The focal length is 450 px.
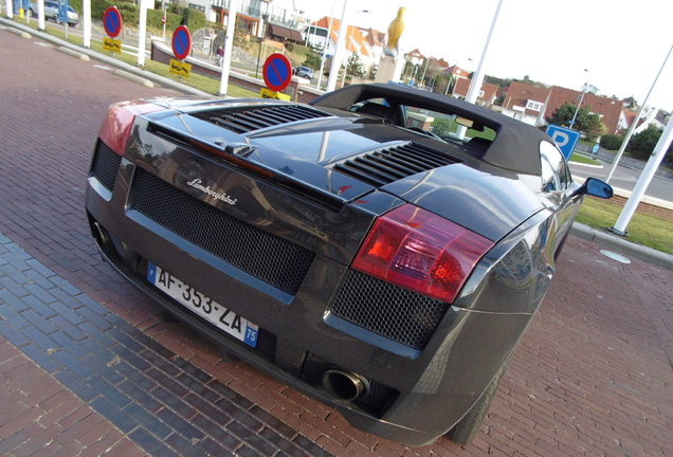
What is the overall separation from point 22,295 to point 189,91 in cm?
1164

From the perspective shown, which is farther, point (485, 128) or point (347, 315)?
point (485, 128)

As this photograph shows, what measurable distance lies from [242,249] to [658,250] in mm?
8841

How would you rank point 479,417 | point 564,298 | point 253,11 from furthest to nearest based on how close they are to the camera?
point 253,11 > point 564,298 > point 479,417

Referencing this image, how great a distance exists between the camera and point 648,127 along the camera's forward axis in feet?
183

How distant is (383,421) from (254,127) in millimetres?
1448

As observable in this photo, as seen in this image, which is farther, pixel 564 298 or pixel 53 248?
pixel 564 298

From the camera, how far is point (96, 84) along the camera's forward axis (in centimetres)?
1088

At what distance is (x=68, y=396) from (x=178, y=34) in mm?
11496

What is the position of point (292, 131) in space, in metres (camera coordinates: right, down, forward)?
(-0.22, -0.48, 2.22)

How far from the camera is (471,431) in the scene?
228 centimetres

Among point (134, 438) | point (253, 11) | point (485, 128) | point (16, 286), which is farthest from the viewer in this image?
point (253, 11)

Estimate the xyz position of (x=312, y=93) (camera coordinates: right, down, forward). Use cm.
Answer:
(-98, -557, 1838)

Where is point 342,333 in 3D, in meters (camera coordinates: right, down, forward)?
(0.02, 0.38, 1.59)

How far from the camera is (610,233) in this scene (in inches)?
336

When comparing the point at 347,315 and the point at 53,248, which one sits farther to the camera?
the point at 53,248

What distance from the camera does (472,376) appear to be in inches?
67.9

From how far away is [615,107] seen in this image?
231 ft

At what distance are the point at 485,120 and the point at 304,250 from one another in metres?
1.87

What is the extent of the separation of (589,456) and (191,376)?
2.27 meters

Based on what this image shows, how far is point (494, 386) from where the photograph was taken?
7.11 ft

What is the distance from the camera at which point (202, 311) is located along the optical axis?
2010 mm

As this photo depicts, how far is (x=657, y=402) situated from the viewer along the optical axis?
10.9ft
